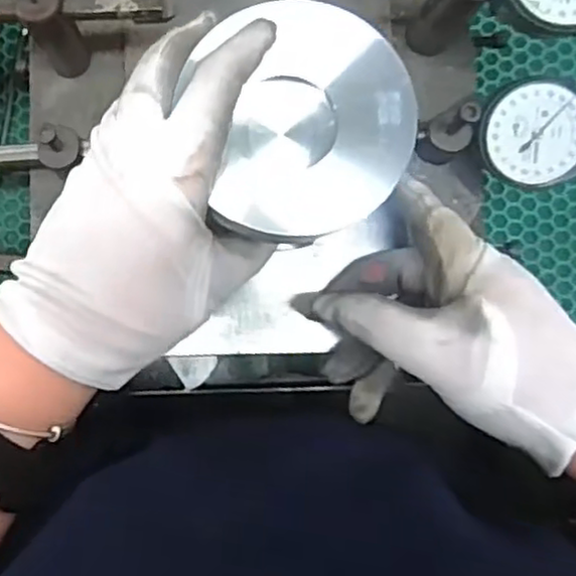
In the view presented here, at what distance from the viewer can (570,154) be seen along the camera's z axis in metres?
0.380

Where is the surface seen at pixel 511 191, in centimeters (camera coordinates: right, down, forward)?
(15.8, -7.3, 54.7)

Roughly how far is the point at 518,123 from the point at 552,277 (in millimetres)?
213

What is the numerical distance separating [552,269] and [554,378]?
27.3 cm

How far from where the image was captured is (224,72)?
0.270 metres

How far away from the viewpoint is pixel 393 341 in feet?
1.039

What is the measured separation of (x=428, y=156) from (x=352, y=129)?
0.123 metres

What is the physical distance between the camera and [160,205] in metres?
0.268

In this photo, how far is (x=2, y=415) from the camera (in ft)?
0.883

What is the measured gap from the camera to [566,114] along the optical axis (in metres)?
0.372

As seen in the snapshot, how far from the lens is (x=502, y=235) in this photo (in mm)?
549

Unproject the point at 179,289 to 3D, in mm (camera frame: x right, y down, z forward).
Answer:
(-45, 0, 281)

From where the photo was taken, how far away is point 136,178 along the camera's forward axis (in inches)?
10.65

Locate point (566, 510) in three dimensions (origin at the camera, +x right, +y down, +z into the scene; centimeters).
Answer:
(11.9, 9.6, 35.2)

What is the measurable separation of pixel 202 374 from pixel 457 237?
231 mm

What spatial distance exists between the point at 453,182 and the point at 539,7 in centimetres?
10.2

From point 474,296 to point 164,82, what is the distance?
158mm

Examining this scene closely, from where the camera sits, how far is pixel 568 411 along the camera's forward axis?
0.302 meters
